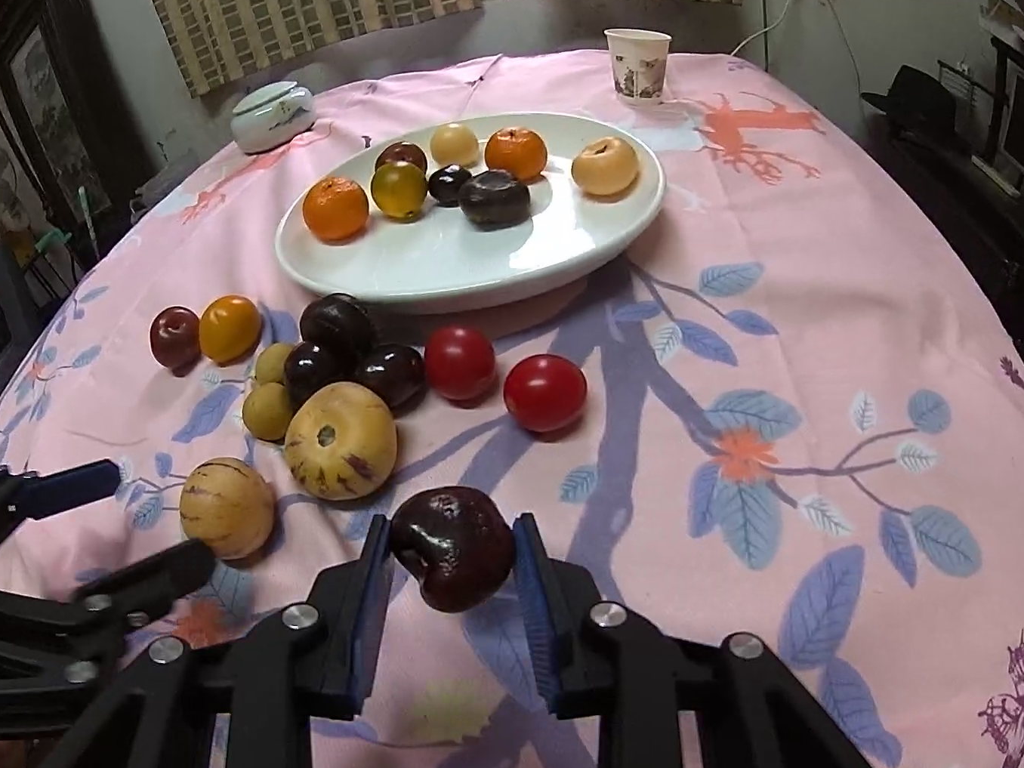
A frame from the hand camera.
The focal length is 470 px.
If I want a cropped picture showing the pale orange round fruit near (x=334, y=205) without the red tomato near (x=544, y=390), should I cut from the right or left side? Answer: Right.
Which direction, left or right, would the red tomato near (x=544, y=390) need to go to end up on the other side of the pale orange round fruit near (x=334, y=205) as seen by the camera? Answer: Left.
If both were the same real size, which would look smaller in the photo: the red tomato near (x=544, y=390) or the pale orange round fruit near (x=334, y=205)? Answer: The pale orange round fruit.
